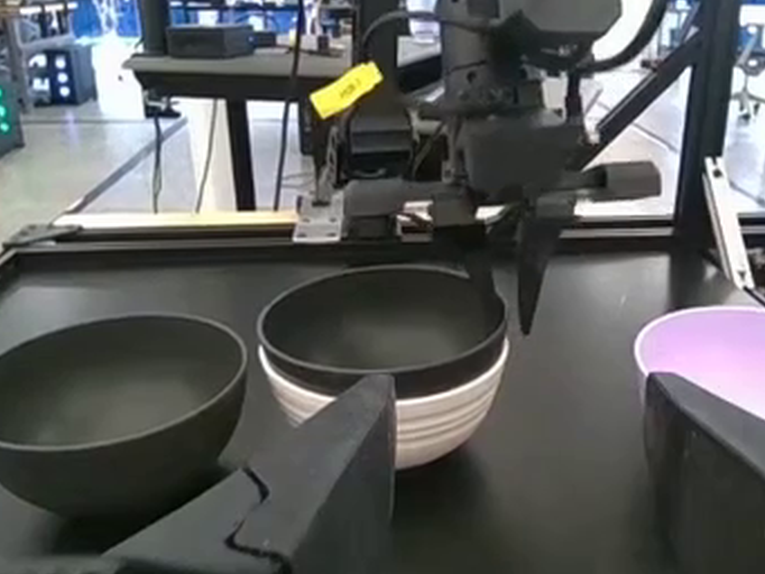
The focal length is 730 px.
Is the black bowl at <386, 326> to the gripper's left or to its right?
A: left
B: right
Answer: A
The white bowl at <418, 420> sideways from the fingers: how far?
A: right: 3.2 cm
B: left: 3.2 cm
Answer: B
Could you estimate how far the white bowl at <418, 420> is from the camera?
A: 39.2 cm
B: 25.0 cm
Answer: A
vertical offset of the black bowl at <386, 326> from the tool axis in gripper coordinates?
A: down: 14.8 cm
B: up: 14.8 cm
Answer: A
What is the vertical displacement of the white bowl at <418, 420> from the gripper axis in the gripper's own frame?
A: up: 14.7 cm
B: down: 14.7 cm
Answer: B
